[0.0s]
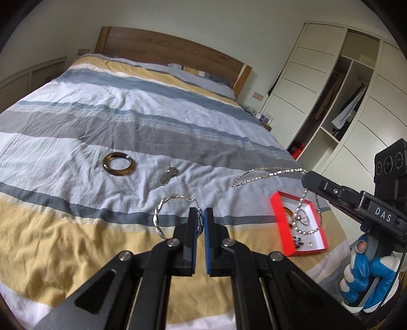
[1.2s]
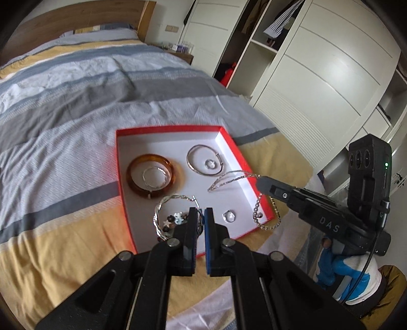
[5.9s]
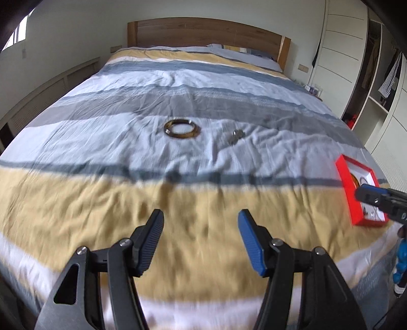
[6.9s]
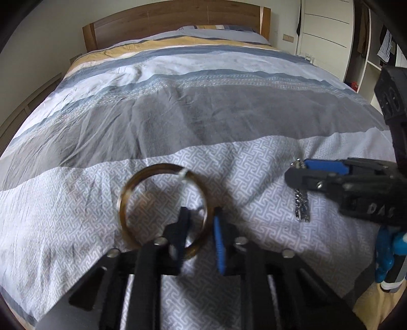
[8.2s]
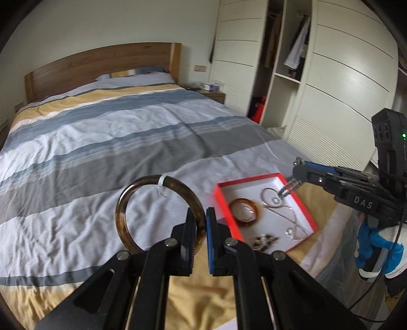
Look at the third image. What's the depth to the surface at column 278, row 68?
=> ~119.2 centimeters
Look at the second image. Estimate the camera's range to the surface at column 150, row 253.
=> ~6.8 centimeters
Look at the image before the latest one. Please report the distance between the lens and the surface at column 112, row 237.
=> ~9.3 centimeters
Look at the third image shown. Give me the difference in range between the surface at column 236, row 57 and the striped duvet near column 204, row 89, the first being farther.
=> ~62.0 centimeters
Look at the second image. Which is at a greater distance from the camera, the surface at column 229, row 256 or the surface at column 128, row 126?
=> the surface at column 128, row 126
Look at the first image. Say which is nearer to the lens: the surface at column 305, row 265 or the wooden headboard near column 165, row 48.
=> the surface at column 305, row 265
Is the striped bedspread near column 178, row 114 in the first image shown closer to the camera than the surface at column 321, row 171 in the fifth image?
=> no
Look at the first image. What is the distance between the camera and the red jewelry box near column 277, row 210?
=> ~40.6 centimeters
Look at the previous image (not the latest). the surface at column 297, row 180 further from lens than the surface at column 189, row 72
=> no
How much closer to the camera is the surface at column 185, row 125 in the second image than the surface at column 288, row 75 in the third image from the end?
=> 124.8 centimeters
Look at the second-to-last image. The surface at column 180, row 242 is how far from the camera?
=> ~7.7 centimeters
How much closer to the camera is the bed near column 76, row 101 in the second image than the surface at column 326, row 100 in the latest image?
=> 53.5 centimeters
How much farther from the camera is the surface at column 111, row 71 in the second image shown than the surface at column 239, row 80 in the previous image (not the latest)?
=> 12.3 centimeters
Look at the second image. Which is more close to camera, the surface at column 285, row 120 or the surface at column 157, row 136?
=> the surface at column 157, row 136
